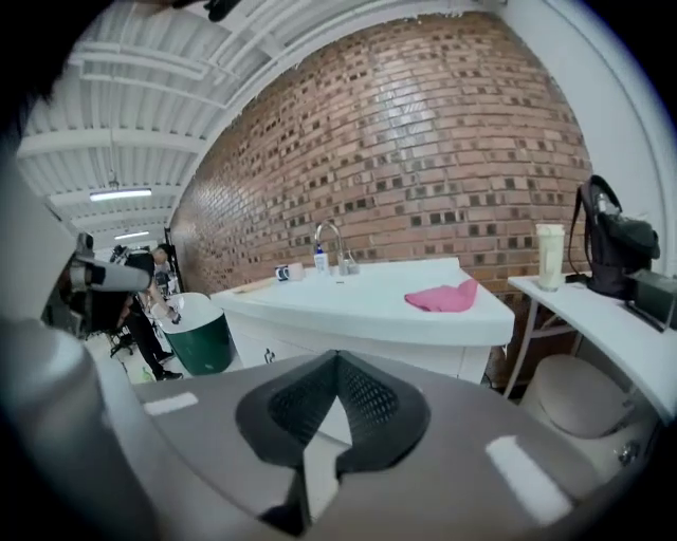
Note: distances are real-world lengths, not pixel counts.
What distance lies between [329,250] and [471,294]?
69.4cm

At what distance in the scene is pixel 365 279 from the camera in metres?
0.651

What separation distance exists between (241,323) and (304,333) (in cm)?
38.5

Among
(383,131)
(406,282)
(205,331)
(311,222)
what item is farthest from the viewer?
(205,331)

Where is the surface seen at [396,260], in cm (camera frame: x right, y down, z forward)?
(25.8, -4.6, 71.2)

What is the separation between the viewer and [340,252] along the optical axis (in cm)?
75.6

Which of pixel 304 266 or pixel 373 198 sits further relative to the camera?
pixel 304 266

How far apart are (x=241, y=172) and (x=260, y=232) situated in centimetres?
60.5

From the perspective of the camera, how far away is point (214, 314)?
4.109ft

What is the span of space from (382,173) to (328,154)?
1.076 ft

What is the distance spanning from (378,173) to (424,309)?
64.0 centimetres

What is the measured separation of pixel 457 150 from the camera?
0.486 metres

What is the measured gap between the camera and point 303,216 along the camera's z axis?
90.2 cm

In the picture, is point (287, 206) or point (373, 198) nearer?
point (373, 198)

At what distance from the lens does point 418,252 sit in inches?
25.99

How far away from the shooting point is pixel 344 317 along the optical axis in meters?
0.293

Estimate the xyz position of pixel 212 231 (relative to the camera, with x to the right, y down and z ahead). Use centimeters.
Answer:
(-150.3, -45.3, 155.5)

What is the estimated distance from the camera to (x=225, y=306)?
56.6cm

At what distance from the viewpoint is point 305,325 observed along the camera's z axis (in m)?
0.346

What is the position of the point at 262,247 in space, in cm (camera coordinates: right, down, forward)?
(-58.5, -17.1, 113.3)

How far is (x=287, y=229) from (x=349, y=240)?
0.443m

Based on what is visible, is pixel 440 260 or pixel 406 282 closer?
pixel 406 282

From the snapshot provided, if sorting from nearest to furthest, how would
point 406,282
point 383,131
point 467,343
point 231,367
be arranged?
point 467,343 < point 406,282 < point 383,131 < point 231,367
